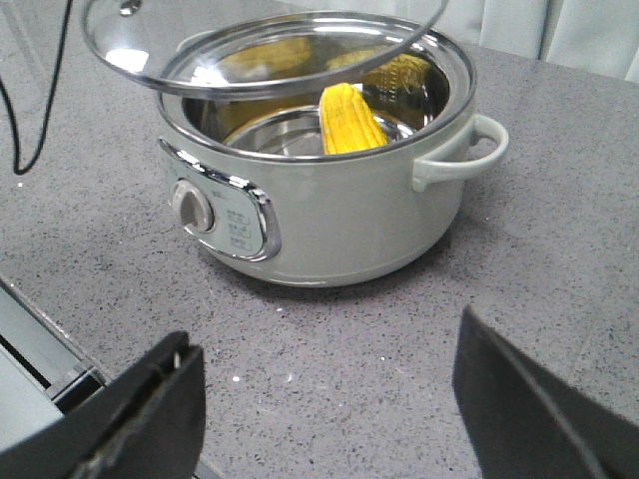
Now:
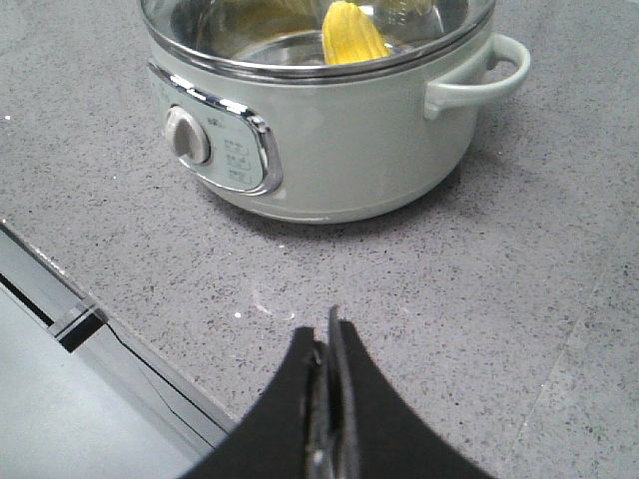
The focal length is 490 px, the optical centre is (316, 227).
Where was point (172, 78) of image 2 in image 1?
[179, 153]
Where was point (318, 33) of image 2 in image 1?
[315, 108]
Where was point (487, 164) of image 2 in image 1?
[475, 229]
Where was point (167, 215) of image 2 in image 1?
[169, 278]
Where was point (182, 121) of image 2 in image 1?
[188, 193]
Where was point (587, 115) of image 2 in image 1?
[569, 183]
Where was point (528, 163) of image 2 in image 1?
[514, 228]
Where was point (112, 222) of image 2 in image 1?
[116, 286]
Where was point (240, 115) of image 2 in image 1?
[242, 188]
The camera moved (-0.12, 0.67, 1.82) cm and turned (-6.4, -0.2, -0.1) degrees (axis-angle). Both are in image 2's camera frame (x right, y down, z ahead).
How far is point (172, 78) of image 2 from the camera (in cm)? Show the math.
Match in image 1: (179, 153)
Lens distortion: small
Corrected for the turn = (179, 153) rotated by (6.4, 0.2, 0.1) degrees = (178, 96)
Disparity in y = 96 - 78 = 18 px
Pixels from centre = 96 - 227 = -131 px
Depth = (focal length × move down - pixels from centre × move ahead) / disparity = (490 × 0.67 - (-131) × 1.82) / 18 = (328.3 - (-238.42)) / 18 = 566.72 / 18 = 31.5 cm
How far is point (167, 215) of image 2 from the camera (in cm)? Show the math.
Match in image 1: (169, 278)
Lens distortion: small
Corrected for the turn = (169, 278) rotated by (6.4, 0.2, 0.1) degrees = (172, 223)
Disparity in y = 223 - 215 = 8 px, too small to triangulate
Depth ≈ 39.1 cm
